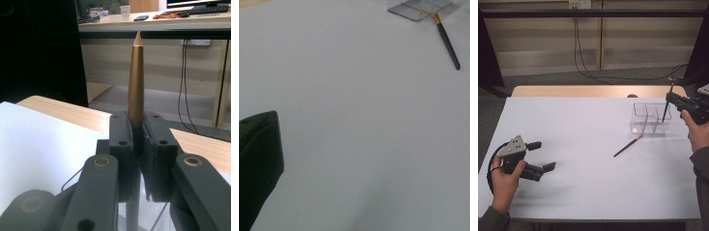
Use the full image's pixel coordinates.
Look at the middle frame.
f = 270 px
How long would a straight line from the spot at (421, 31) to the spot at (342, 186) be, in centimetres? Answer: 26.2 centimetres
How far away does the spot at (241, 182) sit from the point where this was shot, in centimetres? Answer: 7.1 centimetres
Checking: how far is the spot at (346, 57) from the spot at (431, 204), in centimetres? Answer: 18.8 centimetres
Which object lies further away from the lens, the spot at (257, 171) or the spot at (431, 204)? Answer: The spot at (431, 204)
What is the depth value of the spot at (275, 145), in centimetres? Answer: 8.7 centimetres
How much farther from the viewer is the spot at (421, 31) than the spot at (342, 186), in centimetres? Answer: 17.8 centimetres
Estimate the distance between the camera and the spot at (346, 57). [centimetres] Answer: 30.0 centimetres
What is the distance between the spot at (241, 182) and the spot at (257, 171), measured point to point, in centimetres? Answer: 0.7 centimetres
